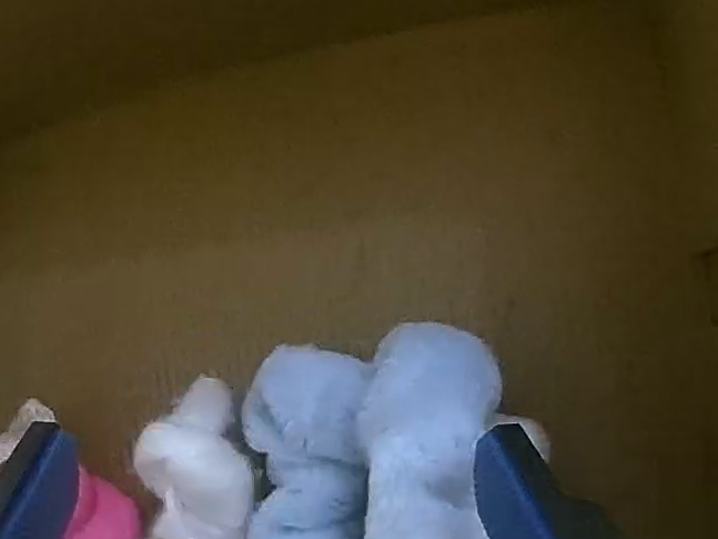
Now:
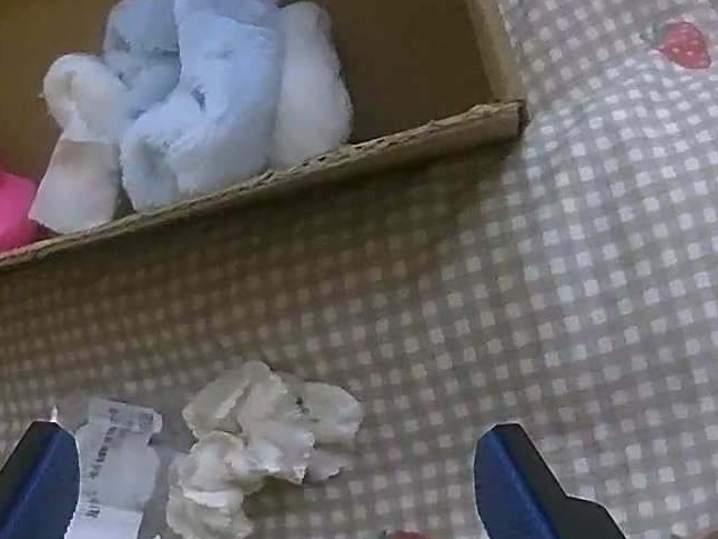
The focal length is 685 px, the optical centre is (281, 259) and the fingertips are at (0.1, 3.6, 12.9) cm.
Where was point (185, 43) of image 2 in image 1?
[378, 518]
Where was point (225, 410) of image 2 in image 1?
out of view
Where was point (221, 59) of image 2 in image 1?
out of view
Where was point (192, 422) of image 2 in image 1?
out of view
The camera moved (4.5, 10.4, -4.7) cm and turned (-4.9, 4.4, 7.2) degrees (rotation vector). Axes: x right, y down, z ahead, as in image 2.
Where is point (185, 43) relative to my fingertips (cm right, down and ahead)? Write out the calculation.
Match in image 1: (378, 518)
Lens distortion: large, but it mostly cancels out here
With the camera's turn undone = (378, 518) rotated by (4.9, -4.4, -7.2) degrees = (350, 441)
Shift in y = 441 - 43 = 398 px
Pixels from centre = 441 - 259 = 182 px
Depth = (focal length * move down - pixels from centre * move ahead) / shift = (685 * 10.4 - 182 * (-4.7)) / 398 = (7124 - (-855.4)) / 398 = 7979.4 / 398 = 20.0 cm
Right of the camera: about -2.9 cm
Down from the camera: about -6.6 cm
Offset = (right, down, depth) - fingertips = (-2.9, -6.6, 20.0) - (0.1, 3.6, 12.9) = (-3.0, -10.2, 7.1) cm
If I closed now, would that point be between the fingertips? no
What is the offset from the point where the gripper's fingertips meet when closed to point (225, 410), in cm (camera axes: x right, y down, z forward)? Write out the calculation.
Match in image 1: out of view, so can't triangulate
Depth: about 17.9 cm
Right of the camera = (x - centre x) * depth / focal length = (225 - 281) * 17.9 / 685 = -1.5 cm
Down from the camera = (y - centre y) * depth / focal length = (410 - 259) * 17.9 / 685 = 3.9 cm
Offset = (right, down, depth) - fingertips = (-1.5, 3.9, 17.9) - (0.1, 3.6, 12.9) = (-1.6, 0.3, 5.0) cm
If I closed now, would that point be between the fingertips? no
